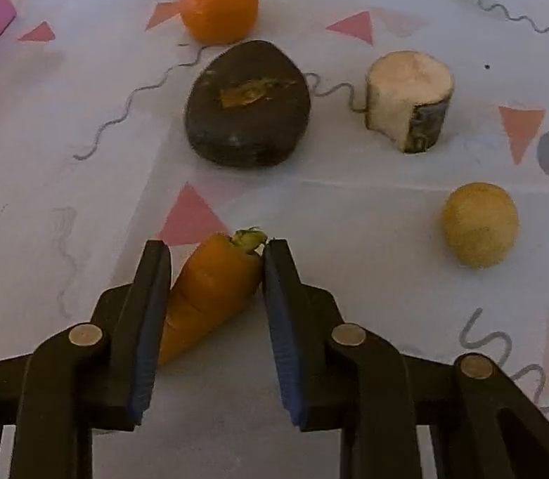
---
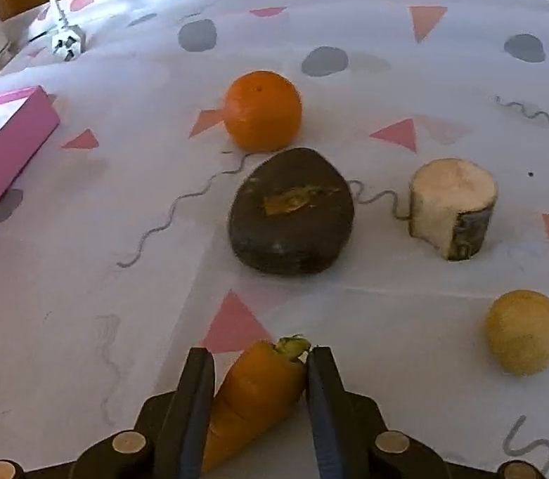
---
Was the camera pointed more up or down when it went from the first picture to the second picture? up
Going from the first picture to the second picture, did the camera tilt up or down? up
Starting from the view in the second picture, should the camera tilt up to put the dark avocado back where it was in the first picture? no
